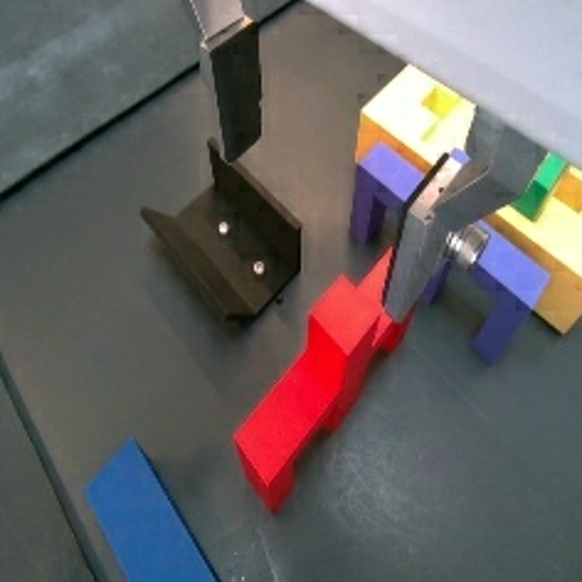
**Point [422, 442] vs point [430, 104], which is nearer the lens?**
Point [422, 442]

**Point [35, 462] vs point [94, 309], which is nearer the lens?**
Point [35, 462]

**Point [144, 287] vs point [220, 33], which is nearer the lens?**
Point [220, 33]

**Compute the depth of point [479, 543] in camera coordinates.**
263 millimetres

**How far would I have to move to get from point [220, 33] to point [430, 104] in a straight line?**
331 millimetres

